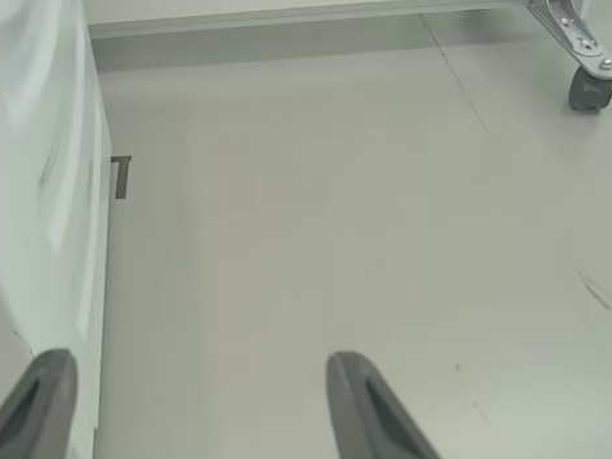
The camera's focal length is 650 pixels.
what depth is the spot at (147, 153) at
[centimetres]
77.5 centimetres
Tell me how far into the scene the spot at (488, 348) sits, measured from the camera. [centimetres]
58.5 centimetres
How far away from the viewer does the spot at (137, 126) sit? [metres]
0.816 metres
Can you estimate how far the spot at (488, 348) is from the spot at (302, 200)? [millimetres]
249 millimetres
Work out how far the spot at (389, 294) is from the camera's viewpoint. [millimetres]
623 millimetres
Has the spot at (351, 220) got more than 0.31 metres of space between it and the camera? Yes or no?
yes
